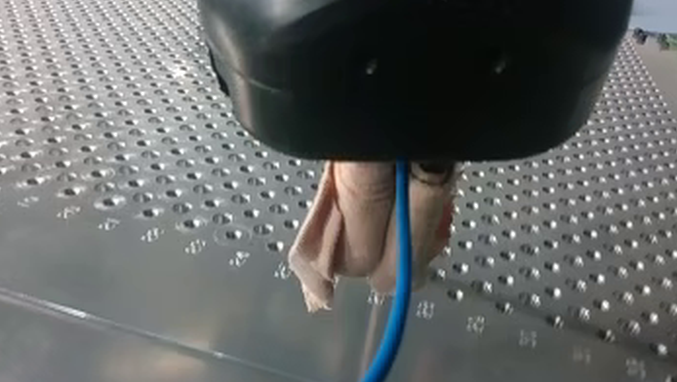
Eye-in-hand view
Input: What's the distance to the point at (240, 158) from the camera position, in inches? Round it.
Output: Its depth is about 13 in.
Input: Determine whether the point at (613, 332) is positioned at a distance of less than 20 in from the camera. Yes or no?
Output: Yes
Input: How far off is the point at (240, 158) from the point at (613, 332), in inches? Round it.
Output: ~8 in
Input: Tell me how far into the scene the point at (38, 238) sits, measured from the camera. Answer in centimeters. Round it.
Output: Somewhere near 24 cm.
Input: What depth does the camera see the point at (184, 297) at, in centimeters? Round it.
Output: It's about 22 cm away.
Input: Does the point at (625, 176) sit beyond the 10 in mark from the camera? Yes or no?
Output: Yes
